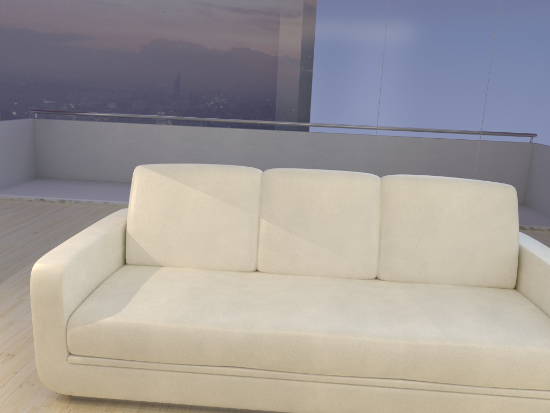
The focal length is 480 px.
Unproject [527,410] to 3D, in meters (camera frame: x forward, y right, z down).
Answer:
(1.74, 0.92, 0.75)

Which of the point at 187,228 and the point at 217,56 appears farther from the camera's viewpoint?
the point at 217,56

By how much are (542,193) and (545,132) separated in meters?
0.59

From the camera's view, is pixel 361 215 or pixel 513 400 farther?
pixel 361 215

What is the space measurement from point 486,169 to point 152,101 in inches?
265

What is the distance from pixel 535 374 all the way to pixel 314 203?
111cm

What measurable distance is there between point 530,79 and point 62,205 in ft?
15.6

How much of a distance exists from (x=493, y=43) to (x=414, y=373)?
3.74 metres

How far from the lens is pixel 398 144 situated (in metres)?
4.67

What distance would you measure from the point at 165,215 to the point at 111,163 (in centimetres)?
409

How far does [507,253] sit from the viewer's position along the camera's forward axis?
7.20ft

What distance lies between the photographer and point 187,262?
227 cm

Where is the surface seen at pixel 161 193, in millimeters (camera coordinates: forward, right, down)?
(2294, -545, -63)

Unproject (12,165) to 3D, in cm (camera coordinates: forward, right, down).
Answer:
(556, -307, -47)

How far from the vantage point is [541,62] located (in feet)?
14.5

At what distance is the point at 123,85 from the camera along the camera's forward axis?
899cm

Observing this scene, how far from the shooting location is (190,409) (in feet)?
6.09

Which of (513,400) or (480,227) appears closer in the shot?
(513,400)

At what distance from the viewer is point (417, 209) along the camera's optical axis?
2229 mm

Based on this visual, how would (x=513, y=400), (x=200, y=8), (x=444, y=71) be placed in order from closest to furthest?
1. (x=513, y=400)
2. (x=444, y=71)
3. (x=200, y=8)

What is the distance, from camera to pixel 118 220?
2328 mm

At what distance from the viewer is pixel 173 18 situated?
9293 millimetres

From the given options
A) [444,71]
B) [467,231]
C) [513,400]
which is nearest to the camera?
[513,400]
